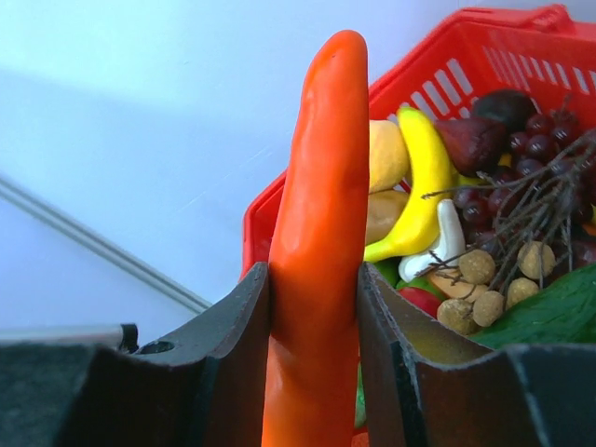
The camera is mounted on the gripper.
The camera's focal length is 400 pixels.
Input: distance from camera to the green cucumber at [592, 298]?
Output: 0.209 m
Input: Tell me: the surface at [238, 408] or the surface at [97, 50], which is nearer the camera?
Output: the surface at [238, 408]
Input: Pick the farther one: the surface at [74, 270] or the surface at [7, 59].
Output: the surface at [74, 270]
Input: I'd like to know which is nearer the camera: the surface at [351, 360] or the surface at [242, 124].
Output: the surface at [351, 360]
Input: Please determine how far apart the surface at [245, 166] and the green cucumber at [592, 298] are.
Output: 0.506 m
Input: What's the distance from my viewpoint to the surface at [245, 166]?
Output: 0.634 m
